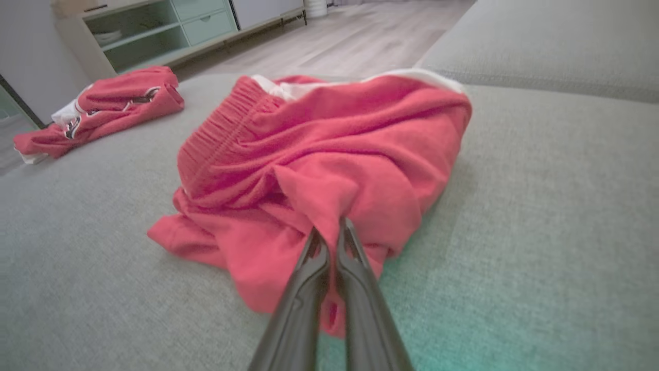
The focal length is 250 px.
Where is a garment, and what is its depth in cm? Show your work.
Location: (312, 151)
Edge pixels: (221, 102), (410, 235)
Size in the image = √((410 − 221)² + (235 − 102)²) = 231 px
Actual size ≈ 11.5 cm
Depth = focal length × actual size ÷ size in the image = 250 × 11.5 ÷ 231 = 12.4 cm
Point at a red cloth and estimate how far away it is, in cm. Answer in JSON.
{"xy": [126, 99], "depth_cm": 32.8}
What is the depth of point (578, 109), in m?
0.203
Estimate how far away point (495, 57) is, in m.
0.402
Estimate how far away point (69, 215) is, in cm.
20.9
